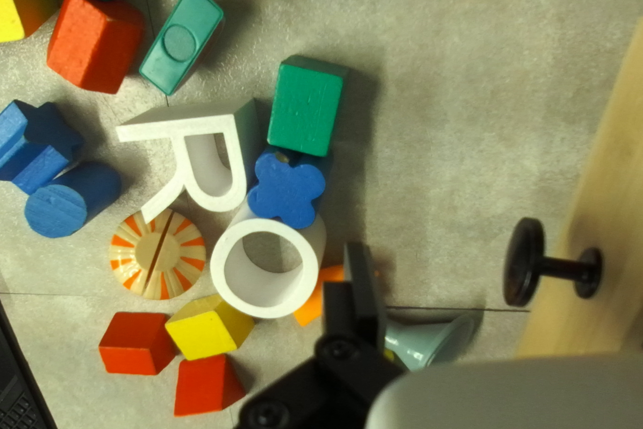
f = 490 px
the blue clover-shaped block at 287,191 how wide 0.034 metres
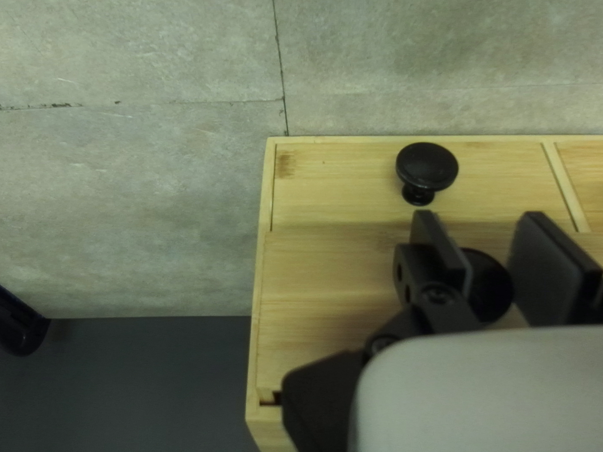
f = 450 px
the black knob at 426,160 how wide 0.030 metres
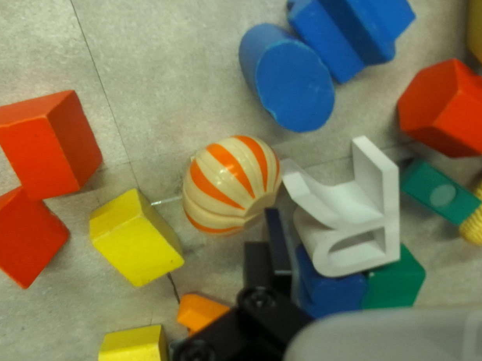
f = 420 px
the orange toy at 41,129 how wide 0.042 metres
